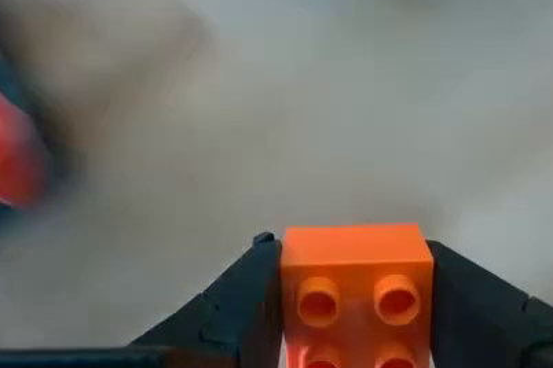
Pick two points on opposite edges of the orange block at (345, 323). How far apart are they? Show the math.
Real size ≈ 2.9 cm
Edge pixels: (285, 323), (429, 323)
Apparent size = 429 − 285 = 144 px
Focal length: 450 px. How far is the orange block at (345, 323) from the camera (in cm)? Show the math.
Depth = focal length × real size ÷ apparent size = 450 × 2.9 ÷ 144 = 9.1 cm
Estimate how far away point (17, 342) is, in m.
0.226
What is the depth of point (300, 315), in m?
0.087
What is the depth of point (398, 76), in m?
0.221
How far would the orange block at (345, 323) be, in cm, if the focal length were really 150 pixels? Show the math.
Depth = focal length × real size ÷ apparent size = 150 × 2.9 ÷ 144 = 3.0 cm
